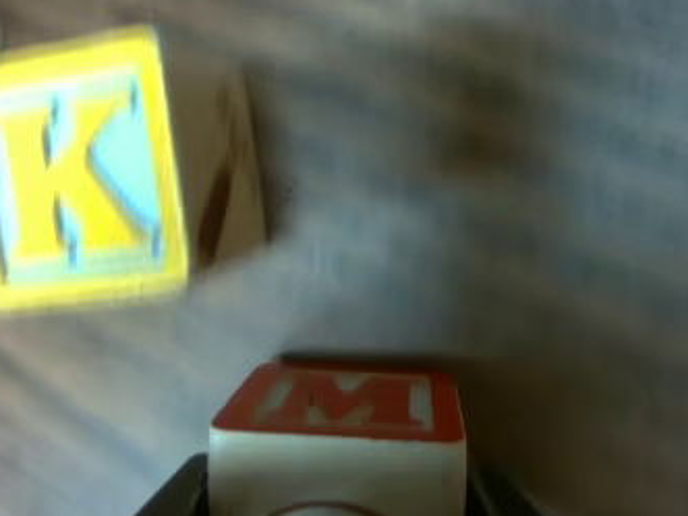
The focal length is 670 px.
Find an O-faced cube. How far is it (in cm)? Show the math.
Pixel: (334, 442)
Edges: (208, 492), (463, 492)
Size in pixels = 463 − 208 = 255 px
Physical size ≈ 3.0 cm
Depth = focal length × physical size ÷ size in pixels = 670 × 3.0 ÷ 255 = 7.9 cm
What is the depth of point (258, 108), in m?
0.104
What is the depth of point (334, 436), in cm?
7.8
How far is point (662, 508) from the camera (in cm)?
9.9
